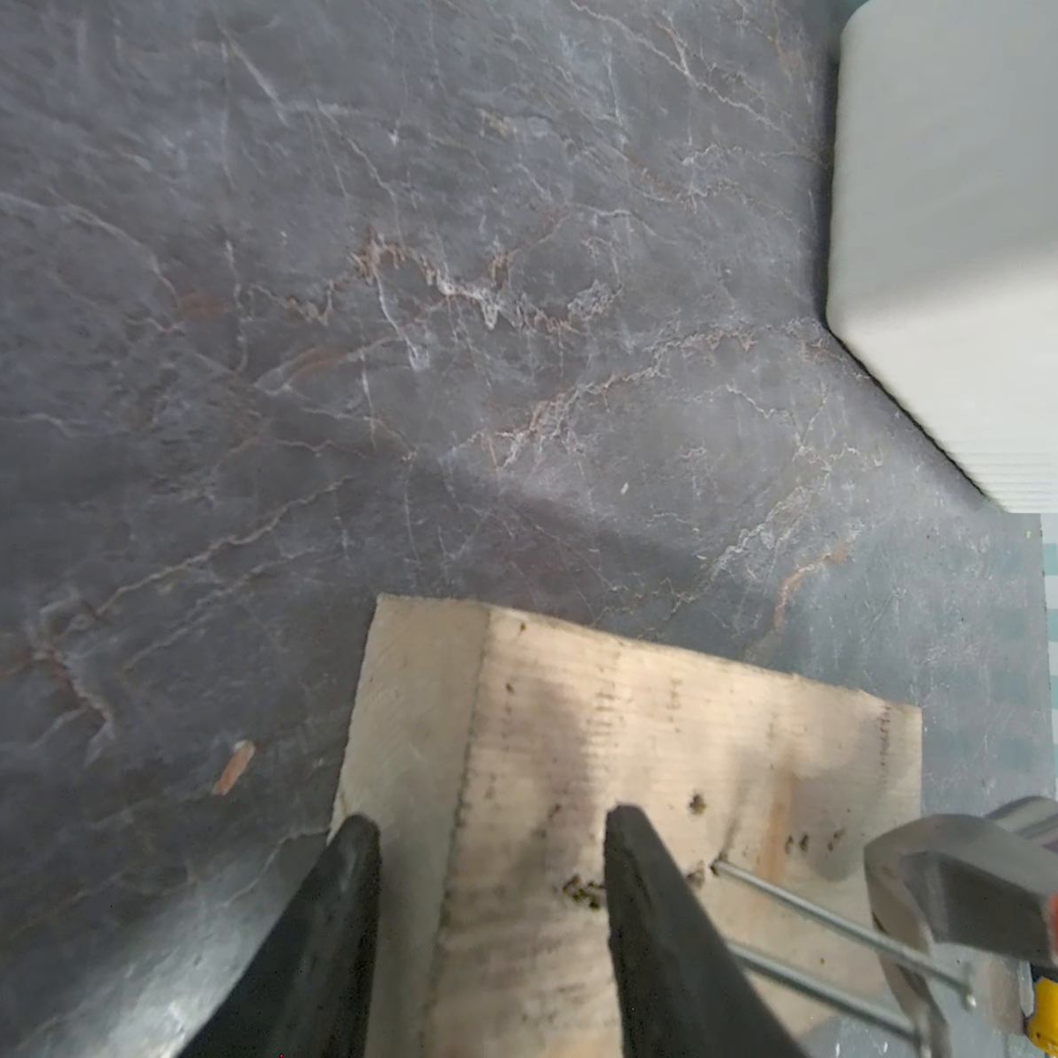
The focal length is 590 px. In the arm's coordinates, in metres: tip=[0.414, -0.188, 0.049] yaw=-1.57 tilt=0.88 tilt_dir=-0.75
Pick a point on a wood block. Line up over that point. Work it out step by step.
Wood block: pixel (662, 724)
Going straight down, the gripper lands at: (489, 848)
Gap right in the picture ≈ 0.041 m
Gap up in the picture ≈ 0.014 m
Picture right, in the arm's axes = (cos(yaw), sin(yaw)) = (cos(-1.57), sin(-1.57)) = (0.001, -1.000)
Picture up, in the arm's axes = (-sin(yaw), cos(yaw)) = (1.000, 0.001)
Move = gap right × picture right + gap up × picture up = 0.041 × (0.001, -1.000) + 0.014 × (1.000, 0.001) = (0.014, -0.041) m
Target = tip + move = (0.414, -0.188) + (0.014, -0.041) = (0.428, -0.229) m
Distance to move = √(0.014² + (-0.041)²) = 0.043 m
Already lined up (within 0.02 m)? 0.043 ≥ 0.02, so no
